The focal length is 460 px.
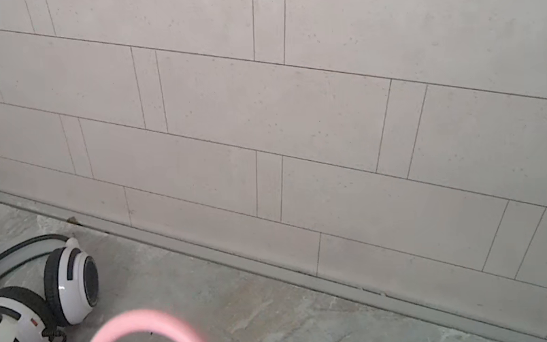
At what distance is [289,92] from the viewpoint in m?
0.572

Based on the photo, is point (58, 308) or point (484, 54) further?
point (58, 308)

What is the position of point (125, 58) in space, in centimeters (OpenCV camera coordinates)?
(-20.8, -14.4, 60.3)

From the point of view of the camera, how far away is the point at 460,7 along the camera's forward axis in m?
0.460

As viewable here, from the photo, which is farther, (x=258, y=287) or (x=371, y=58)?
(x=258, y=287)

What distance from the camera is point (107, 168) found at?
29.69 inches

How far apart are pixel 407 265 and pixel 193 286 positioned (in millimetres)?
313

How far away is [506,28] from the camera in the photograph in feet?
1.518

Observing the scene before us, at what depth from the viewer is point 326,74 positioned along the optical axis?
54.2 centimetres

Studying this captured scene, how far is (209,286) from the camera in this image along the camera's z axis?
71.4 cm

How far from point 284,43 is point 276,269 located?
35.5cm

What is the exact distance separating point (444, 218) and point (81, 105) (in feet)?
1.769

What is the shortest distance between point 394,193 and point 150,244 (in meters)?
0.401

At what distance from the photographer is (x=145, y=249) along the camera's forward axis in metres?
0.760

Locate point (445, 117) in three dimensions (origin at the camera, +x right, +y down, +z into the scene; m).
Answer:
(0.189, -0.058, 0.538)

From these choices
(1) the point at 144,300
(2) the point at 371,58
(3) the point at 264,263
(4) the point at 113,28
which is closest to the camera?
(2) the point at 371,58

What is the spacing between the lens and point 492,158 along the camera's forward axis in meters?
0.557
